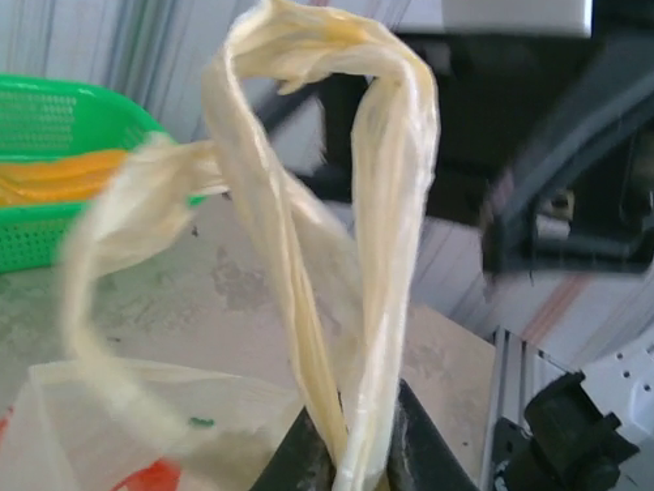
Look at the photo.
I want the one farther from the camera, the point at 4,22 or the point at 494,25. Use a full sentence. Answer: Of the point at 4,22 and the point at 494,25, the more remote from the camera is the point at 4,22.
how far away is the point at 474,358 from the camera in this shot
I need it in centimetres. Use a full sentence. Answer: Seen from the camera, the point at 474,358 lies at a depth of 69.8 centimetres.
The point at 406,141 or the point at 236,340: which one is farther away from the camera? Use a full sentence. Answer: Of the point at 406,141 and the point at 236,340, the one sitting further away is the point at 236,340.
